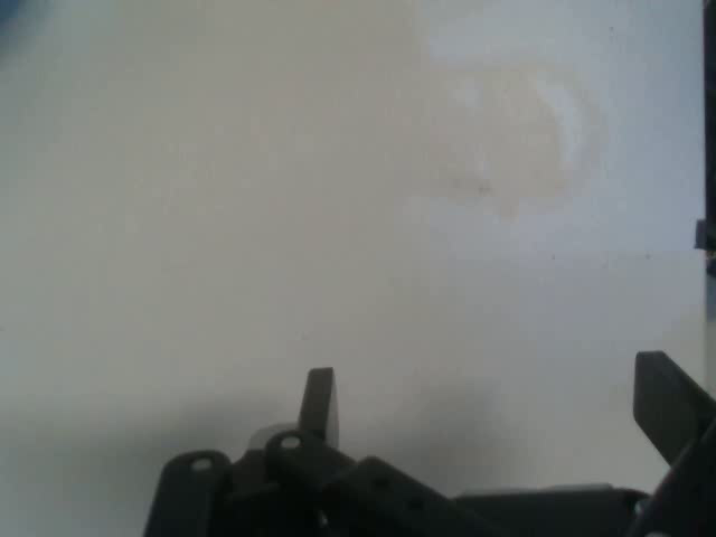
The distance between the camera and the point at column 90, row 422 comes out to 11.3 inches.
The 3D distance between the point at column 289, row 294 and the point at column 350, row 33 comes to 4.6 inches.
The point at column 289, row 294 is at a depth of 11.5 inches.
